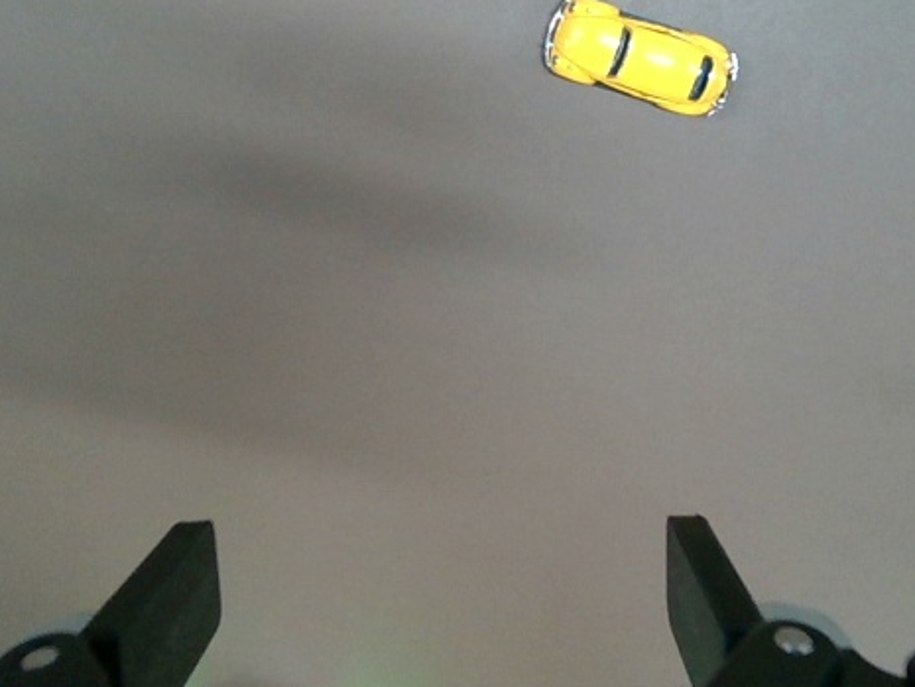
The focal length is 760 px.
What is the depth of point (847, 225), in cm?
48.0
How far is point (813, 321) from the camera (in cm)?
50.0
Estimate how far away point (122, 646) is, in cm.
11.3
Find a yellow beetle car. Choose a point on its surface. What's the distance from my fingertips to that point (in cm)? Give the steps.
Where the fingertips would meet: at (444, 528), depth ≈ 16.4 cm
Yellow beetle car: at (675, 69), depth ≈ 42.2 cm
Forward = object depth − fingertip depth = 42.2 − 16.4 = 25.8 cm
Right of the fingertips ≈ 11.1 cm
Down from the fingertips ≈ -16.0 cm
Straight-line distance = √(forward² + right² + down²) = √(25.8² + 11.1² + (-16.0)²) = 32.3 cm
